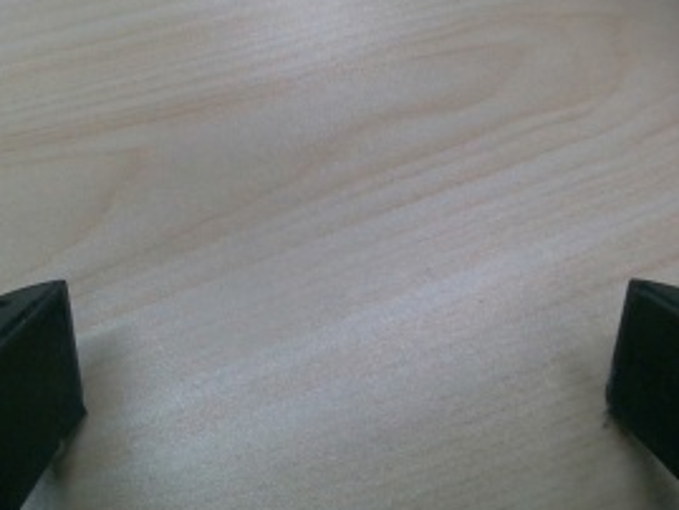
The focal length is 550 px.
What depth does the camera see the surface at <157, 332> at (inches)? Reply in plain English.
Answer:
It's about 4.0 in away.
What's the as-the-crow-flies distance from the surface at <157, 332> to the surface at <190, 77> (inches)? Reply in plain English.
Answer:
That's roughly 2.6 in.
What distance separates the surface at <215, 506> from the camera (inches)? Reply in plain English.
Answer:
Roughly 3.5 in from the viewpoint.
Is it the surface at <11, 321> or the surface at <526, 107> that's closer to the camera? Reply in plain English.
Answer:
The surface at <11, 321>, by the look of it.
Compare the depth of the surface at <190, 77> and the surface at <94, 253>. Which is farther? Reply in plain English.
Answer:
Looks like the surface at <190, 77>.
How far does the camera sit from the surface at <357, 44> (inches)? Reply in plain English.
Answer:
The camera is 5.5 in from the surface at <357, 44>.
